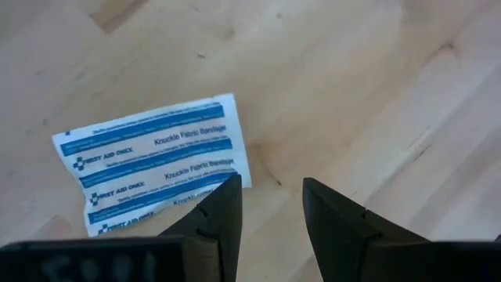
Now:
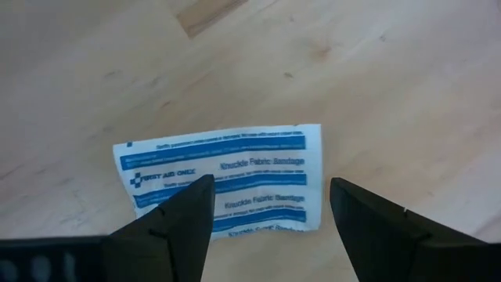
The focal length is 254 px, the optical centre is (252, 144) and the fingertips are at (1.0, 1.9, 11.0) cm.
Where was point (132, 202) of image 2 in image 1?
[79, 184]
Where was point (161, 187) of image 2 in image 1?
[104, 167]
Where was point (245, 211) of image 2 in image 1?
[185, 180]
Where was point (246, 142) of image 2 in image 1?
[175, 118]
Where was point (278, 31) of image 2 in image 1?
[185, 20]
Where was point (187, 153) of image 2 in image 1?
[122, 134]
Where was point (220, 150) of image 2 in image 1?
[152, 128]
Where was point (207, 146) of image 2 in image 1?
[140, 125]
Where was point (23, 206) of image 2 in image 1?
out of view
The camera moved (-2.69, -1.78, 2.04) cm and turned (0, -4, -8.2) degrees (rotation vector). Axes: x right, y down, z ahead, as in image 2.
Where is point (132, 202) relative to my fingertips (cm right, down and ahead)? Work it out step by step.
Match in image 1: (79, 184)
Lens distortion: small
Without the rotation = (79, 184) rotated by (0, 4, 8.2) degrees = (100, 159)
Shift in y = 159 - 202 = -43 px
Pixels from centre = 159 - 144 = 15 px
Depth = (focal length × move down - pixels from centre × move ahead) / shift = (254 × (-1.78) - 15 × 2.04) / (-43) = (-452.12 - 30.6) / (-43) = -482.72 / (-43) = 11.2 cm
Right of the camera = (x - centre x) × depth / focal length = (132 - 252) × 11.2 / 254 = -5.3 cm
Down from the camera = (y - centre y) × depth / focal length = (202 - 144) × 11.2 / 254 = 2.6 cm
From the fingertips = (right, down, depth) - fingertips = (-5.3, 2.6, 11.2) - (1.0, 1.9, 11.0) = (-6.3, 0.7, 0.2) cm
Between the fingers? no
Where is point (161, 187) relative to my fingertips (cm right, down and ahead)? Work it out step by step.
Match in image 1: (104, 167)
Lens distortion: small
Without the rotation = (104, 167) rotated by (0, 4, 8.2) degrees = (125, 147)
Shift in y = 147 - 187 = -40 px
Pixels from centre = 147 - 144 = 3 px
Depth = (focal length × move down - pixels from centre × move ahead) / shift = (254 × (-1.78) - 3 × 2.04) / (-40) = (-452.12 - 6.12) / (-40) = -458.24 / (-40) = 11.5 cm
Right of the camera = (x - centre x) × depth / focal length = (161 - 252) × 11.5 / 254 = -4.1 cm
Down from the camera = (y - centre y) × depth / focal length = (187 - 144) × 11.5 / 254 = 1.9 cm
From the fingertips = (right, down, depth) - fingertips = (-4.1, 1.9, 11.5) - (1.0, 1.9, 11.0) = (-5.1, 0.0, 0.5) cm
Between the fingers? no
